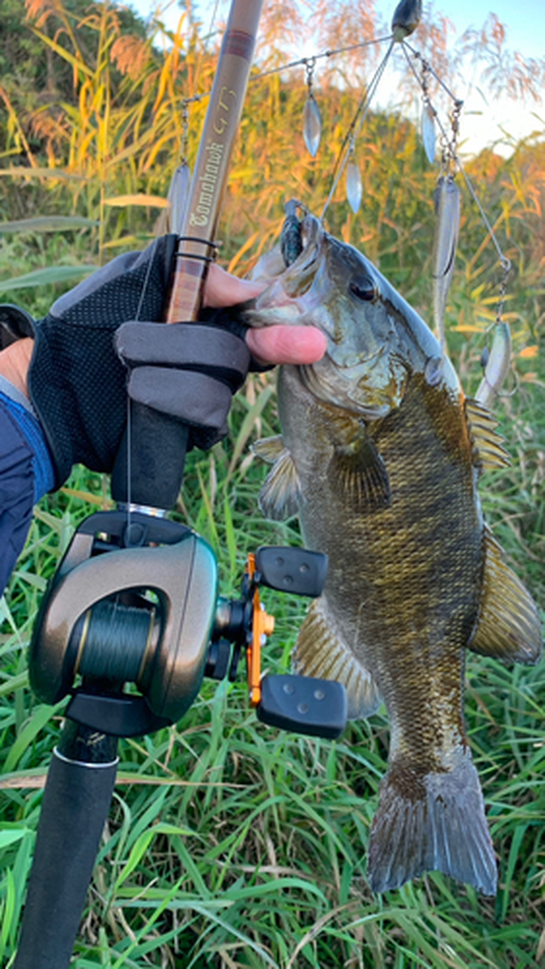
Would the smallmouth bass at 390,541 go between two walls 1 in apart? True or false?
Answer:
False
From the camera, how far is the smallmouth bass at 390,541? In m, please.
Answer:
0.498 m
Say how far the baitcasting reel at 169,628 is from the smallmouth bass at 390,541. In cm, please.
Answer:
18.2 cm
